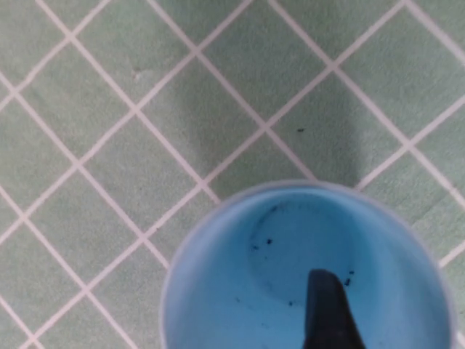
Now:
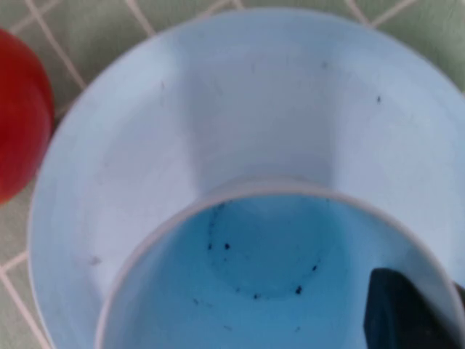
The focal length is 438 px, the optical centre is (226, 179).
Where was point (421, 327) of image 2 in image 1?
on the gripper
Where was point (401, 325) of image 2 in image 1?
on the gripper
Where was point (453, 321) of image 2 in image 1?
on the gripper
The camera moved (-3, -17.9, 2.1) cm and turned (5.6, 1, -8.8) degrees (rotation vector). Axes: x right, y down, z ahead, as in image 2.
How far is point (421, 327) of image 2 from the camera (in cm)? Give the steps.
Match in image 1: it moves with the camera, so can't triangulate
Depth by eye ≈ 8.3 cm
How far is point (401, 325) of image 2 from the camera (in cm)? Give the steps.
Match in image 1: it moves with the camera, so can't triangulate
Depth by eye ≈ 8.4 cm
